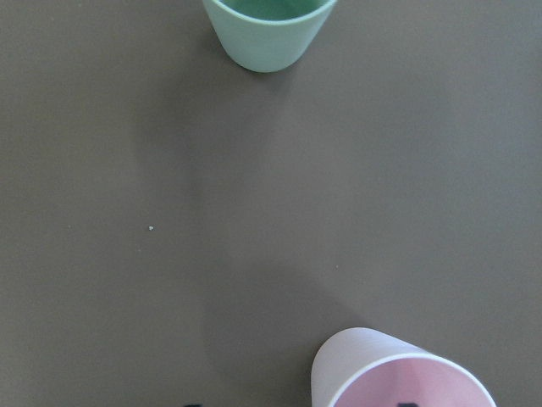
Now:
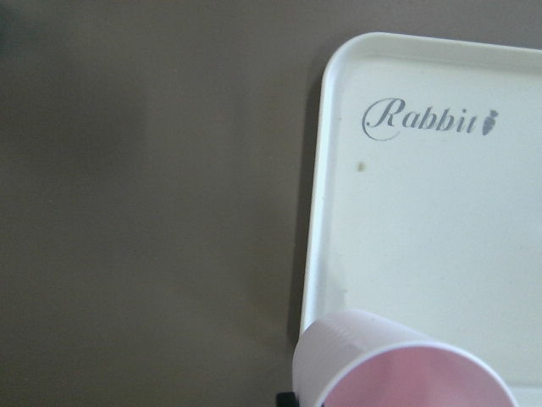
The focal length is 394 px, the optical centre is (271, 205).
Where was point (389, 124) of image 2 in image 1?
out of view
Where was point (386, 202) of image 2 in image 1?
out of view
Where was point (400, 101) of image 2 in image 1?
out of view
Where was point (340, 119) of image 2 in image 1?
out of view
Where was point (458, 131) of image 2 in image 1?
out of view
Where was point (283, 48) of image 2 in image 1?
out of view
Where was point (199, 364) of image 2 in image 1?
[530, 311]
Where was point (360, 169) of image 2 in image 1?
out of view
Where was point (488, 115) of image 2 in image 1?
out of view
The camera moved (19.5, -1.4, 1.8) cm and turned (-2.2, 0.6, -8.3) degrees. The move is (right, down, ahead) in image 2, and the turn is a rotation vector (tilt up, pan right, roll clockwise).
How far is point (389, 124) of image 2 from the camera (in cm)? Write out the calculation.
Match in image 1: out of view, so can't triangulate
Estimated depth ~ 24.4 cm
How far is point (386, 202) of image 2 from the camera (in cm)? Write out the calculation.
Match in image 1: out of view, so can't triangulate
Estimated depth ~ 24.5 cm
